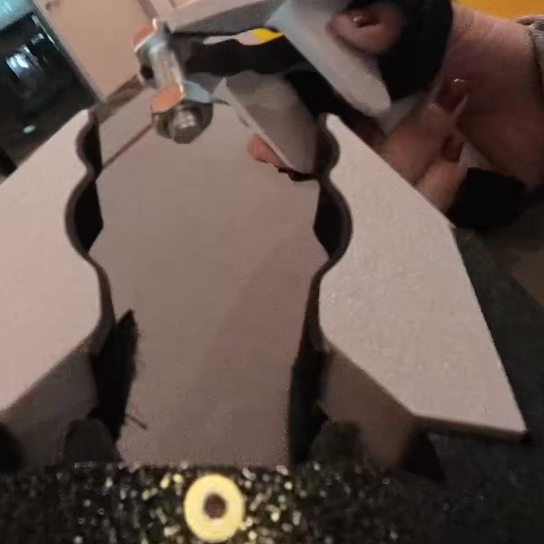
Q: Depth reading at the spot at pixel column 316, row 9, in cm? Round it. Format: JSON
A: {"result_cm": 16}
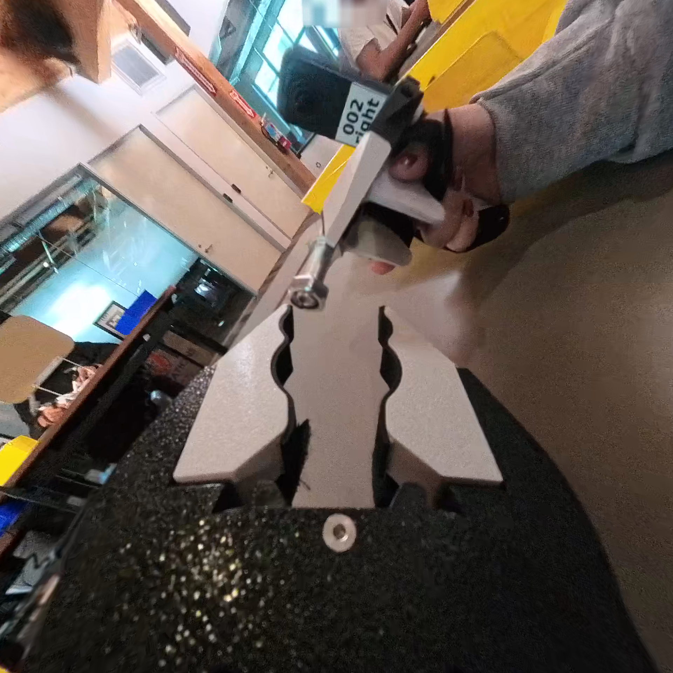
Q: Depth reading at the spot at pixel column 380, row 267, in cm? Round it. Format: JSON
A: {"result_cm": 19}
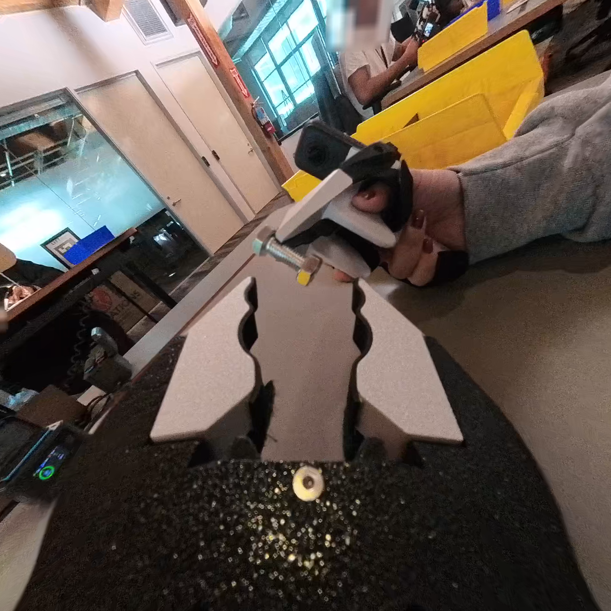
Q: Depth reading at the spot at pixel column 323, row 426, in cm? Round it. Format: JSON
A: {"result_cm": 19}
